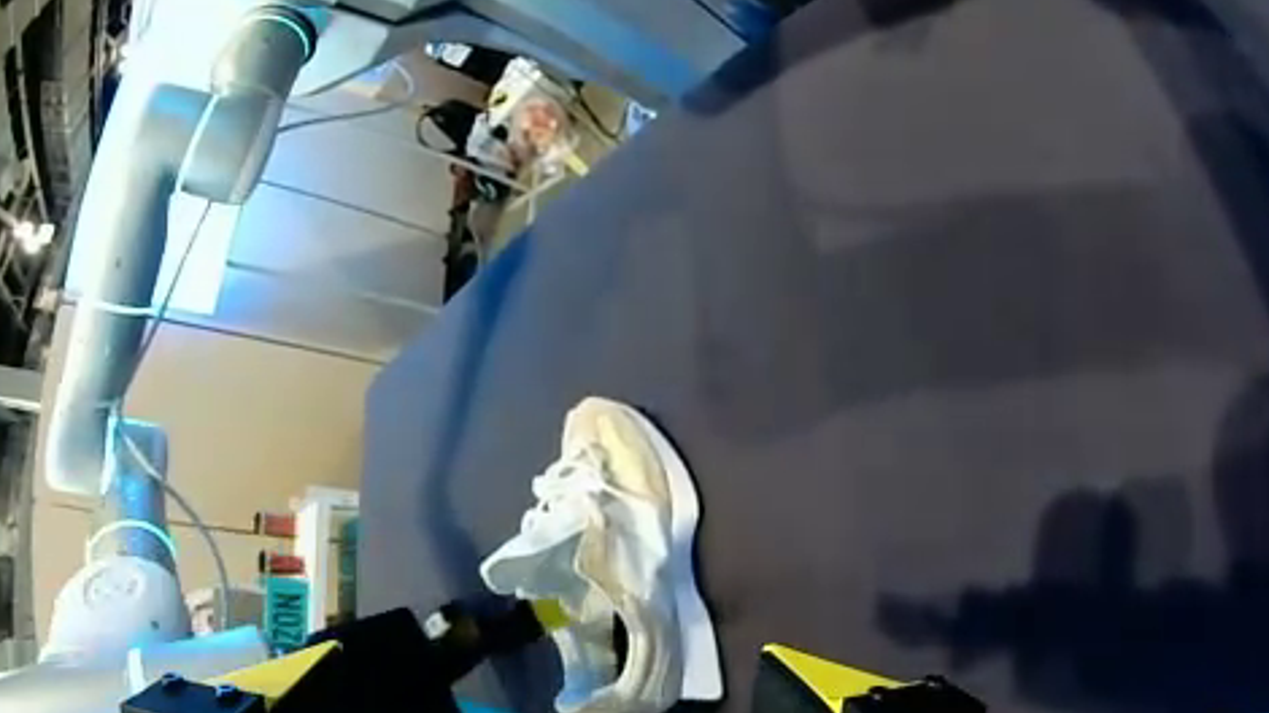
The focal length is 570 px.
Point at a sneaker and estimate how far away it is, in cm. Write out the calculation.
Location: (616, 565)
Opposite edges: (511, 594), (694, 536)
Size in the image = sqrt((694 - 511)^2 + (594 - 536)^2) = 192 px
Real size: about 14.8 cm
Distance = focal length * real size / size in the image = 570 * 14.8 / 192 = 43.9 cm
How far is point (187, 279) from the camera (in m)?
1.716
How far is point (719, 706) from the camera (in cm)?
39.9
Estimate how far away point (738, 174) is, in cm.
46.3
